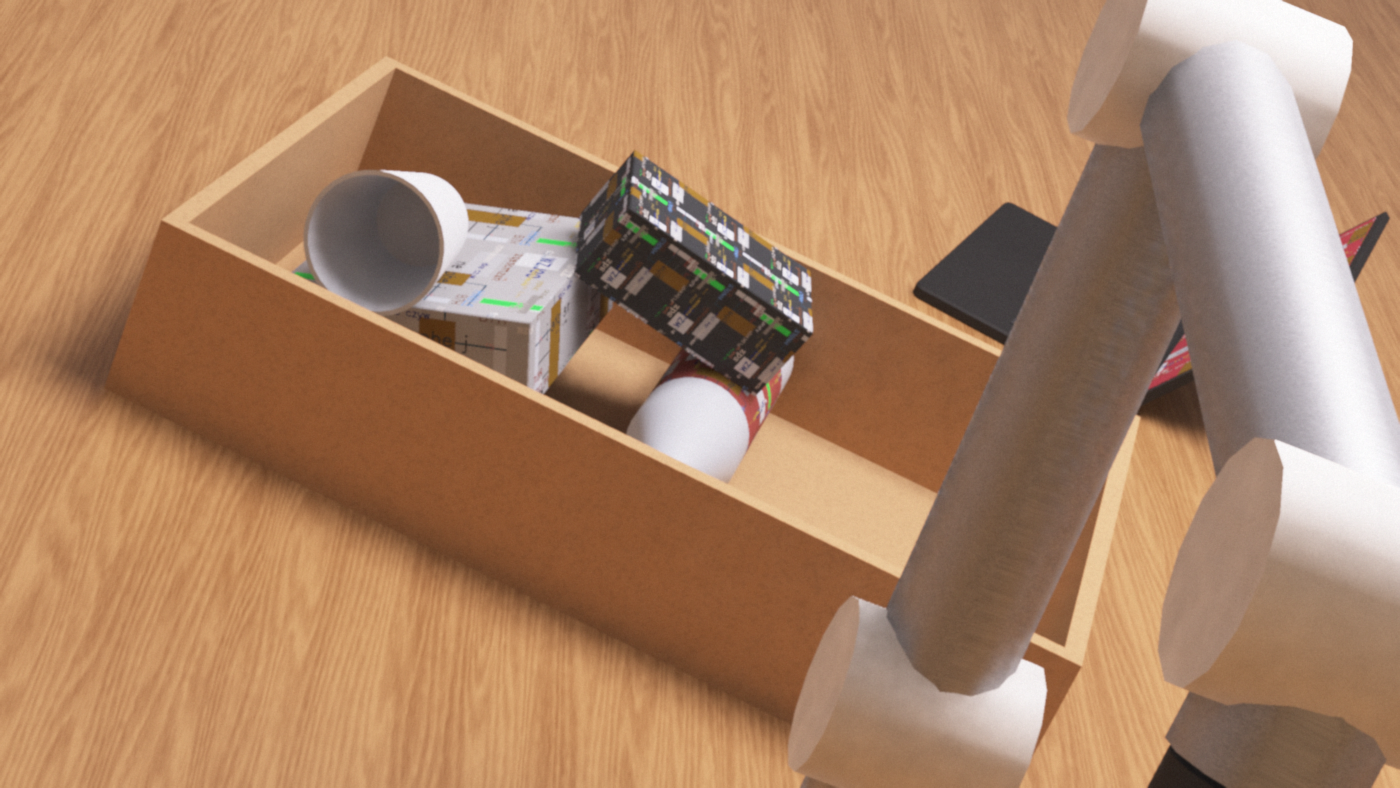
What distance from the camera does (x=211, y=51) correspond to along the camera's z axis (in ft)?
7.20

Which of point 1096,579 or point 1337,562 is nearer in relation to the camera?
point 1337,562

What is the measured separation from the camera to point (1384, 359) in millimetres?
2658

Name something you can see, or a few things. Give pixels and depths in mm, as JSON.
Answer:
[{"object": "box", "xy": [694, 274], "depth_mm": 1805}]

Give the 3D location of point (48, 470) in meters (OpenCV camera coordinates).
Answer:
(-0.373, 0.044, 1.581)

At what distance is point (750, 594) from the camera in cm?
163.2

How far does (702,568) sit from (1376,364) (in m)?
0.63

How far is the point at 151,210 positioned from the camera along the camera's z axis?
1914 mm

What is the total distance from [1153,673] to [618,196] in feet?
1.62

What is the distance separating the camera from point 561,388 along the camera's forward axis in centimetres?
191.6

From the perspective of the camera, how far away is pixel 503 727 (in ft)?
5.04

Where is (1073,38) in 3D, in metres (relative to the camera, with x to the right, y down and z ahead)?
(0.434, -0.413, 3.213)

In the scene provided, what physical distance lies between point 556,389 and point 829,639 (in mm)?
534

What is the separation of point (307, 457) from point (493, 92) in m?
0.75

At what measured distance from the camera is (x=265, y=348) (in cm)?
164.8

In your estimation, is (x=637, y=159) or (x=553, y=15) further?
(x=553, y=15)

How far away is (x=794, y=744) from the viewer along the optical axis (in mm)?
1410
